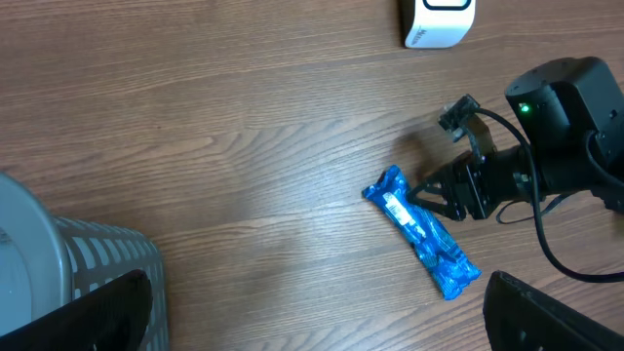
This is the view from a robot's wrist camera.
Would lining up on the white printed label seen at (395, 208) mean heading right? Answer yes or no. Yes.
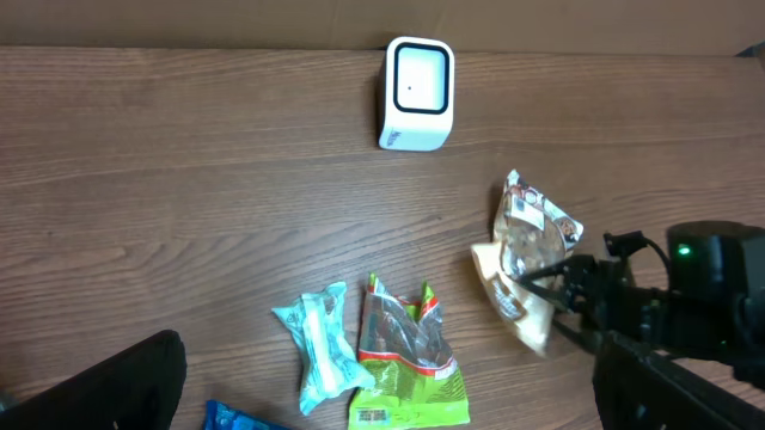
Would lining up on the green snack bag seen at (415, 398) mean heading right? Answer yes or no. Yes.
